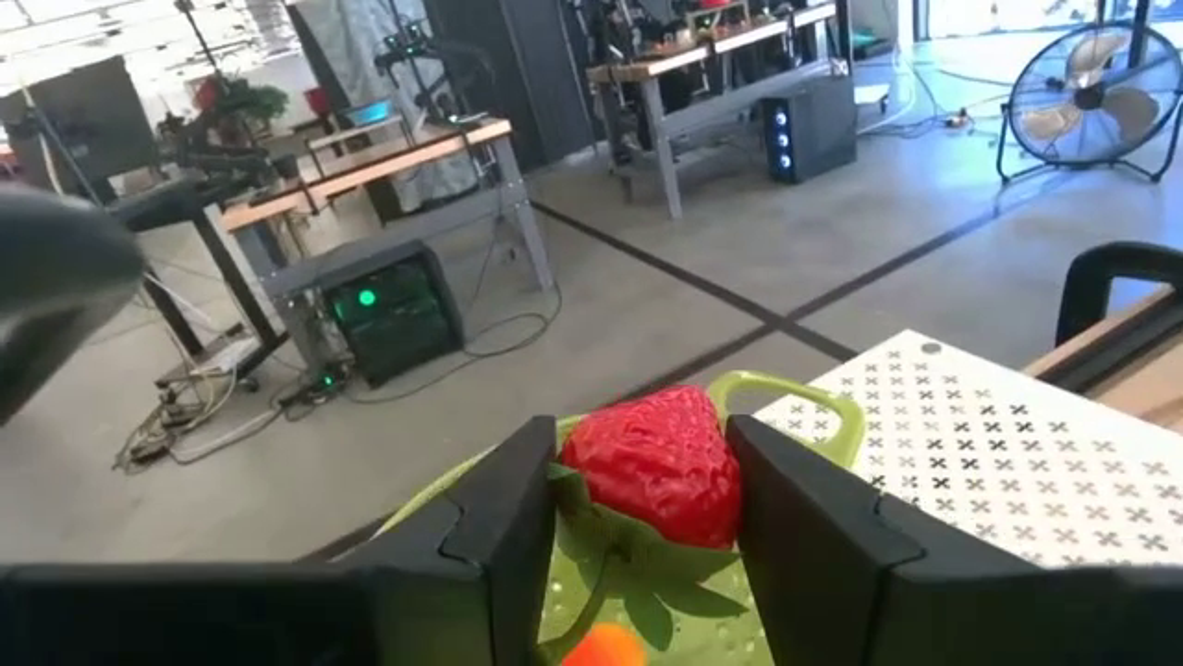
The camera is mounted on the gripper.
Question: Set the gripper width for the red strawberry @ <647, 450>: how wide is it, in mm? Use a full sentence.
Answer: A grasp on the red strawberry @ <647, 450> requires a jaw opening of about 23mm.

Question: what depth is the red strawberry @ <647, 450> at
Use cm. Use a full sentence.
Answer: The z-distance from the camera to the red strawberry @ <647, 450> is 9.3cm.

